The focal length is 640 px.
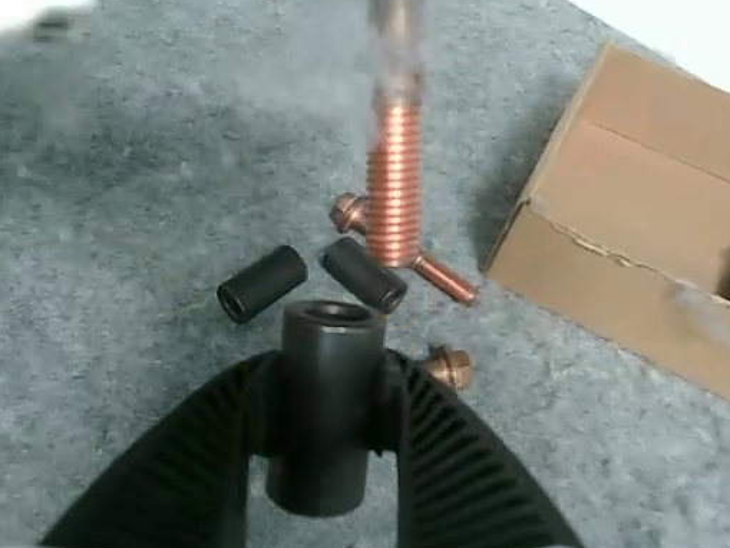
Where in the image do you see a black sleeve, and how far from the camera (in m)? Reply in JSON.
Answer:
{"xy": [321, 403], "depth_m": 0.116}

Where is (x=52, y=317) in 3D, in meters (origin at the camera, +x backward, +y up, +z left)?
(-0.244, -0.016, 0.117)

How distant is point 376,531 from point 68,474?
101mm

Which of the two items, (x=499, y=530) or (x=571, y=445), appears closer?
(x=499, y=530)

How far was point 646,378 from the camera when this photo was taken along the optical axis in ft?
0.896

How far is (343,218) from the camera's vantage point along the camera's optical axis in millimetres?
287

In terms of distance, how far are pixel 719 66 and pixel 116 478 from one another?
0.467m

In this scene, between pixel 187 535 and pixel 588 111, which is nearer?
pixel 187 535

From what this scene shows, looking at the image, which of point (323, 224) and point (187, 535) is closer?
point (187, 535)

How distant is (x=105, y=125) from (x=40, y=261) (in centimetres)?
8.6

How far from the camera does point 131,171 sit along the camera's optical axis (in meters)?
0.296

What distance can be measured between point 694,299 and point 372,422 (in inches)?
6.83

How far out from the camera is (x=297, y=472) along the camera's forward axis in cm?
11.9

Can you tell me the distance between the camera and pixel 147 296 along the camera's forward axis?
0.841 ft

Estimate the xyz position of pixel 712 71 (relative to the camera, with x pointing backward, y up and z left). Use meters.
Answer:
(-0.435, 0.137, -0.235)

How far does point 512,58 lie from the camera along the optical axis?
1.357 ft

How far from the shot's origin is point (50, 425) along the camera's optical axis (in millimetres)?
220

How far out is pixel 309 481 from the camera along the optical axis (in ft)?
0.389
